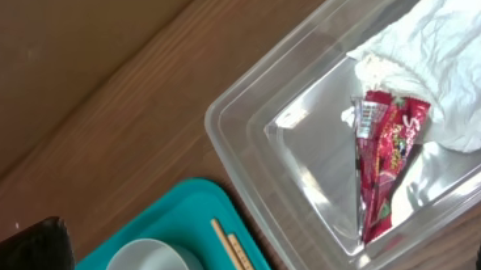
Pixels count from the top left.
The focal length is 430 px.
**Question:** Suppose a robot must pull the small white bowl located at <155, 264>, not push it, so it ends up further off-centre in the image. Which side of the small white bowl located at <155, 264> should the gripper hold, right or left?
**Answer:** left

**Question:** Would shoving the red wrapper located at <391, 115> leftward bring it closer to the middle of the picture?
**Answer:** yes

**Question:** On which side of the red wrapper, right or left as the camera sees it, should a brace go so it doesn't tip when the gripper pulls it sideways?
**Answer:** left

